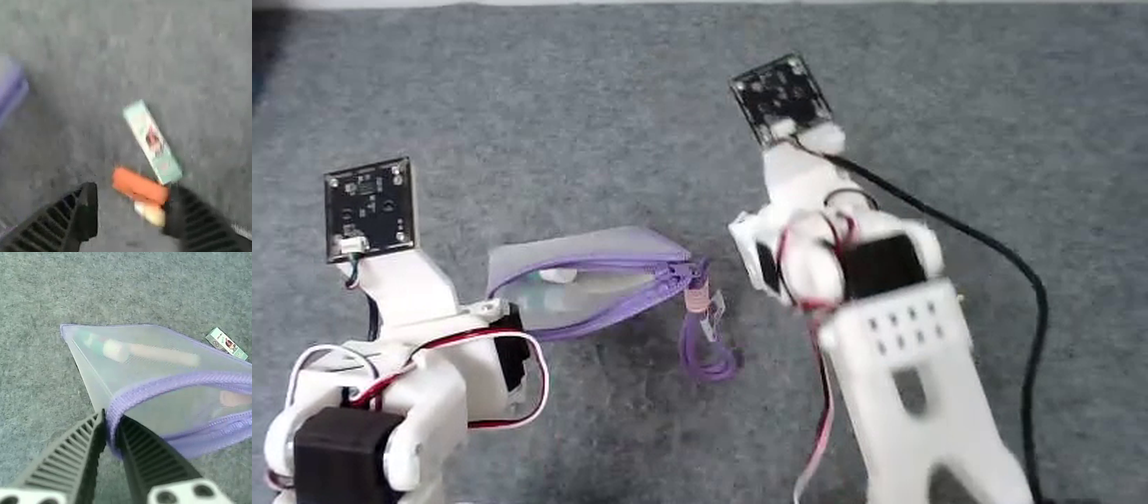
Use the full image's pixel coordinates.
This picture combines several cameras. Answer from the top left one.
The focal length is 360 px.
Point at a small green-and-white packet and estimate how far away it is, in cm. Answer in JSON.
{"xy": [152, 142], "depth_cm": 24.8}
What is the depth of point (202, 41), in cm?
29.0
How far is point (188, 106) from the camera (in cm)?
27.5
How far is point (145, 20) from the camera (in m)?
0.29
